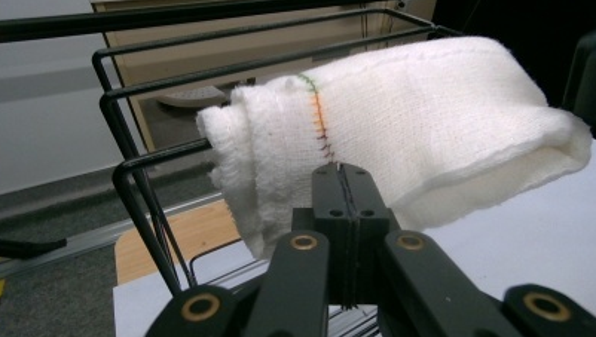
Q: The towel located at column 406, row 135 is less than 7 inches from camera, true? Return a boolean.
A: true
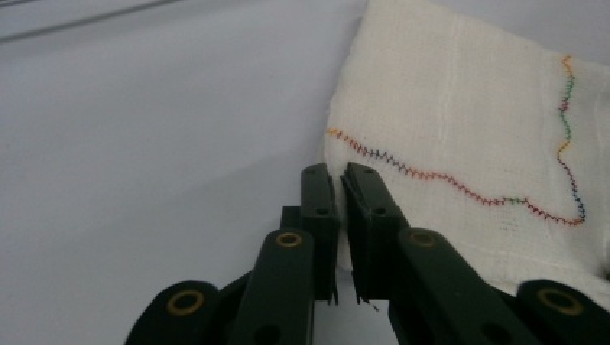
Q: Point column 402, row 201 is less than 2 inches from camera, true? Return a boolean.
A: false
